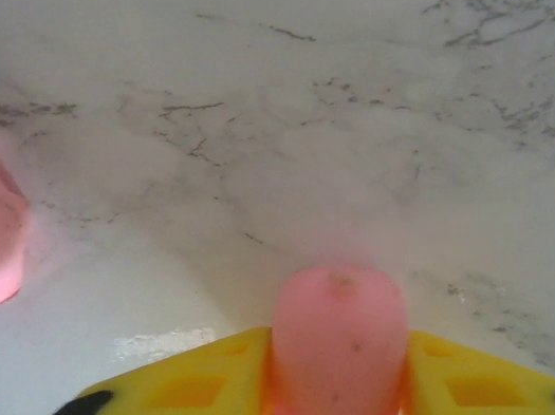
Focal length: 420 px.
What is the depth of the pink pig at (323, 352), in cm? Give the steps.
Actual size ≈ 2.6 cm
Edges: (273, 352), (405, 353)
Size in pixels = √((405 - 273)² + (353 - 352)²) = 132 px
Depth = focal length × actual size / size in pixels = 420 × 2.6 / 132 = 8.3 cm
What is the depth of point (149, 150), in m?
0.091
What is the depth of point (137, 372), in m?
0.070
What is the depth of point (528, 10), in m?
0.084
